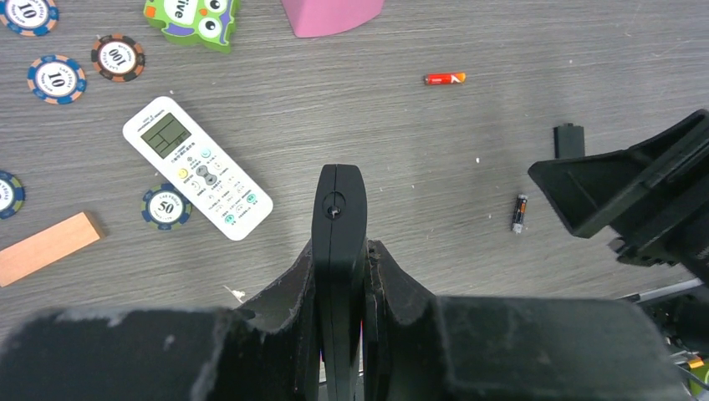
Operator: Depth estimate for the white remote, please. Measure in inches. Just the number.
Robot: 11.6
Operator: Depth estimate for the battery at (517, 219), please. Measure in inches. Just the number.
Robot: 15.6
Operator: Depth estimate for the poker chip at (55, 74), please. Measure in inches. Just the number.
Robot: 11.4
